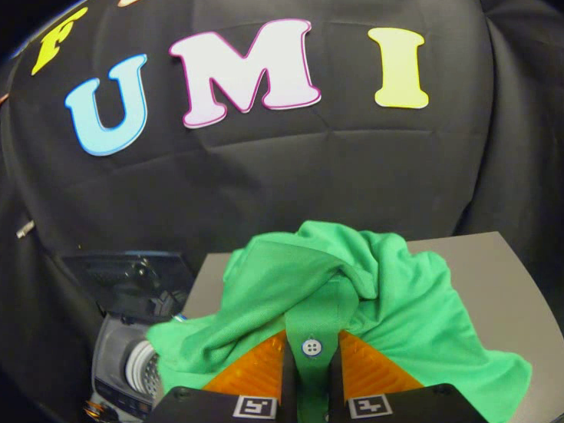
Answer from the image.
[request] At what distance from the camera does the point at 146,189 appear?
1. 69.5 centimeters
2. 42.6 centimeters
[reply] 1
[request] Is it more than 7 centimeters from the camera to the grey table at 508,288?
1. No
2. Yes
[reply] 2
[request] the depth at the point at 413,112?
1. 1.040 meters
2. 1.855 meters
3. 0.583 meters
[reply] 3
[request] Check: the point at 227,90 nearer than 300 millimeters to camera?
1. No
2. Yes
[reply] 1
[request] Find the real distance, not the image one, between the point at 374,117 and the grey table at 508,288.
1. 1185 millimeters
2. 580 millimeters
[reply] 2
